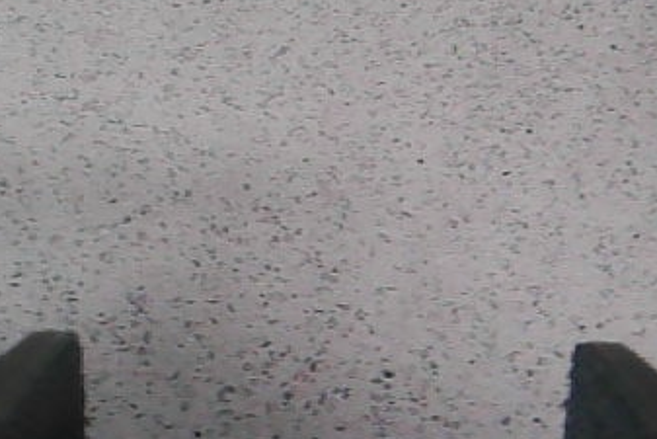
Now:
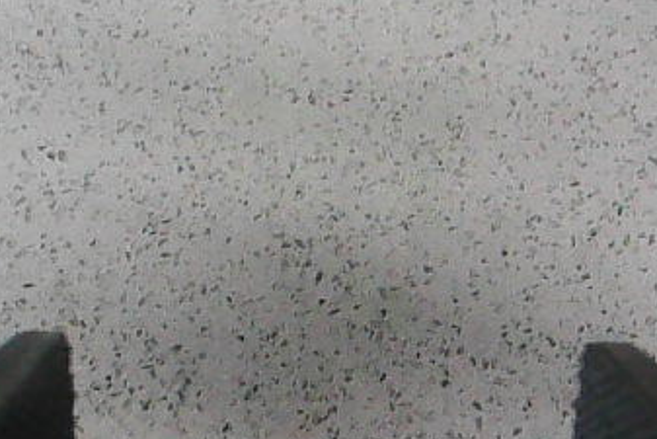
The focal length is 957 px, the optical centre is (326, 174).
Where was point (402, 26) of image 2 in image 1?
[73, 196]
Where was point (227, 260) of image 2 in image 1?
out of view
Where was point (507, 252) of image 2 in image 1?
[198, 433]
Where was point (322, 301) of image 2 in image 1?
out of view
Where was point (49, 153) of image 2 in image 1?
out of view
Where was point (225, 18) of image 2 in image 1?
out of view
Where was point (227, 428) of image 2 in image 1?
out of view
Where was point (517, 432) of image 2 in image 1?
out of view
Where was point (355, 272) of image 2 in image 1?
out of view
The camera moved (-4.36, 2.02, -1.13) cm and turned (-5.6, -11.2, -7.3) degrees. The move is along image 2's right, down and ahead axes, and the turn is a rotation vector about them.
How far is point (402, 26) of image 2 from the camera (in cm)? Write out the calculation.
Match in image 1: (73, 196)
Lens distortion: small
Without the rotation = (73, 196) rotated by (5.6, 11.2, 7.3) degrees = (270, 83)
Shift in x = 270 - 402 = -132 px
Pixels from centre = 270 - 326 = -56 px
Depth = (focal length * move right - pixels from centre * move ahead) / shift = (957 * (-4.36) - (-56) * (-1.13)) / (-132) = (-4172.52 - 63.28) / (-132) = -4235.8 / (-132) = 32.1 cm
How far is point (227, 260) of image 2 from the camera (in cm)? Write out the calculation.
Match in image 1: out of view, so can't triangulate
Depth ≈ 28.8 cm
